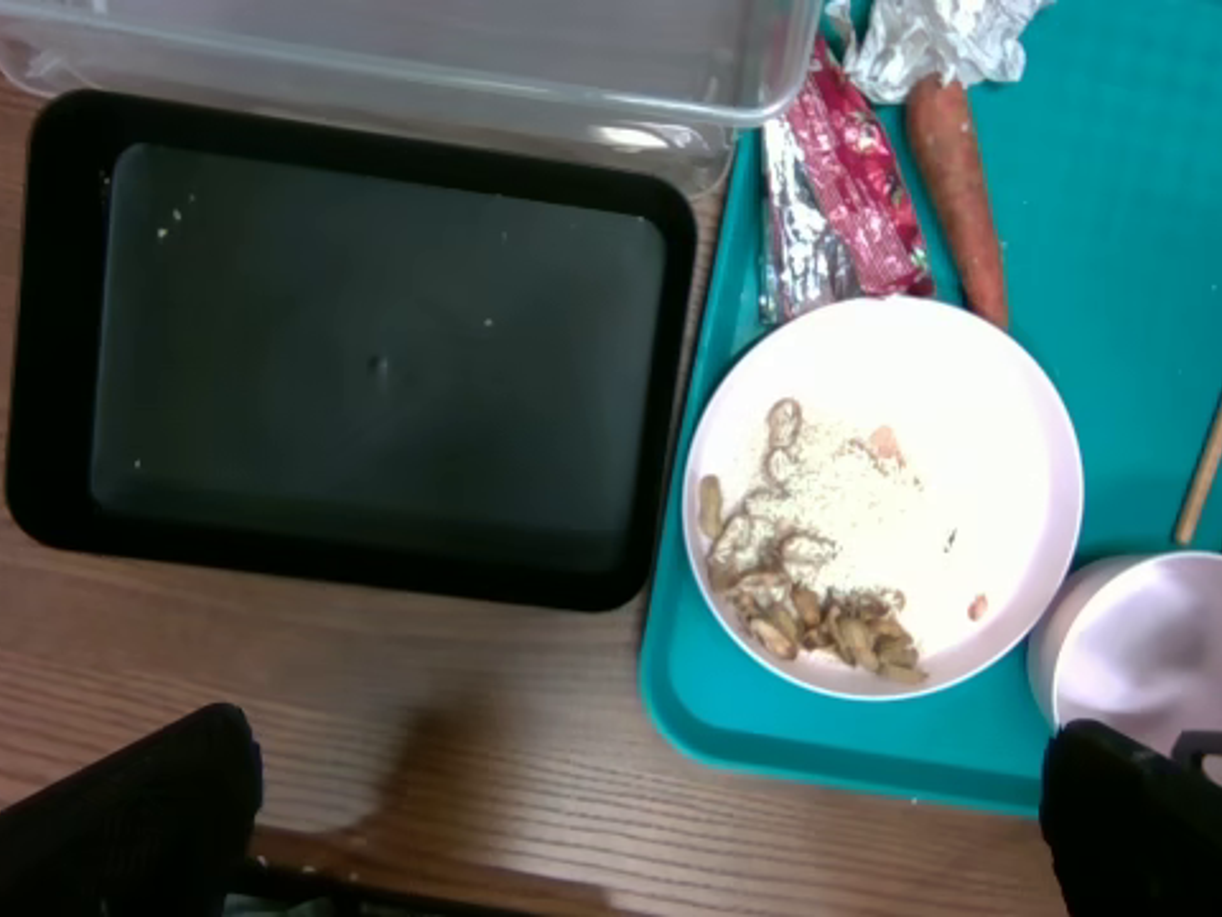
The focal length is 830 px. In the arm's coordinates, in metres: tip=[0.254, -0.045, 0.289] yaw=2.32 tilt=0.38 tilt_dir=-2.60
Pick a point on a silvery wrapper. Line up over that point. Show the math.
Silvery wrapper: pixel (933, 36)
Going straight down, the gripper lands at: (600, 480)
Gap right in the picture ≈ 0.139 m
Gap up in the picture ≈ 0.192 m
Picture right, in the arm's axes = (cos(yaw), sin(yaw)) = (cos(2.32), sin(2.32)) = (-0.681, 0.732)
Picture up, in the arm's axes = (-sin(yaw), cos(yaw)) = (-0.732, -0.681)
Move = gap right × picture right + gap up × picture up = 0.139 × (-0.681, 0.732) + 0.192 × (-0.732, -0.681) = (-0.235, -0.029) m
New position = tip + move = (0.254, -0.045) + (-0.235, -0.029) = (0.019, -0.074) m
Distance to move = √((-0.235)² + (-0.029)²) = 0.237 m
Already lined up (within 0.02 m)? 0.237 ≥ 0.02, so no
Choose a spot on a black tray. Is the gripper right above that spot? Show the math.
Black tray: pixel (355, 319)
Going straight down, the gripper lands at: (600, 480)
Gap right in the picture ≈ -0.112 m
Gap up in the picture ≈ 0.074 m
Picture right, in the arm's axes = (cos(yaw), sin(yaw)) = (cos(2.32), sin(2.32)) = (-0.681, 0.732)
Picture up, in the arm's axes = (-sin(yaw), cos(yaw)) = (-0.732, -0.681)
Move = gap right × picture right + gap up × picture up = -0.112 × (-0.681, 0.732) + 0.074 × (-0.732, -0.681) = (0.022, -0.132) m
New position = tip + move = (0.254, -0.045) + (0.022, -0.132) = (0.276, -0.177) m
Distance to move = √(0.022² + (-0.132)²) = 0.134 m
Lined up (within 0.02 m)? 0.134 ≥ 0.02, so no
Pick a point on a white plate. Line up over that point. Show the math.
White plate: pixel (897, 360)
Going straight down, the gripper lands at: (600, 480)
Gap right in the picture ≈ 0.136 m
Gap up in the picture ≈ 0.057 m
Picture right, in the arm's axes = (cos(yaw), sin(yaw)) = (cos(2.32), sin(2.32)) = (-0.681, 0.732)
Picture up, in the arm's axes = (-sin(yaw), cos(yaw)) = (-0.732, -0.681)
Move = gap right × picture right + gap up × picture up = 0.136 × (-0.681, 0.732) + 0.057 × (-0.732, -0.681) = (-0.134, 0.061) m
New position = tip + move = (0.254, -0.045) + (-0.134, 0.061) = (0.120, 0.016) m
Distance to move = √((-0.134)² + 0.061²) = 0.147 m
Already lined up (within 0.02 m)? 0.147 ≥ 0.02, so no
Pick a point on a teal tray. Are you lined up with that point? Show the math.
Teal tray: pixel (1146, 138)
Going straight down, the gripper lands at: (600, 480)
Gap right in the picture ≈ 0.258 m
Gap up in the picture ≈ 0.163 m
Picture right, in the arm's axes = (cos(yaw), sin(yaw)) = (cos(2.32), sin(2.32)) = (-0.681, 0.732)
Picture up, in the arm's axes = (-sin(yaw), cos(yaw)) = (-0.732, -0.681)
Move = gap right × picture right + gap up × picture up = 0.258 × (-0.681, 0.732) + 0.163 × (-0.732, -0.681) = (-0.295, 0.078) m
New position = tip + move = (0.254, -0.045) + (-0.295, 0.078) = (-0.041, 0.033) m
Distance to move = √((-0.295)² + 0.078²) = 0.305 m
Lined up (within 0.02 m)? 0.305 ≥ 0.02, so no
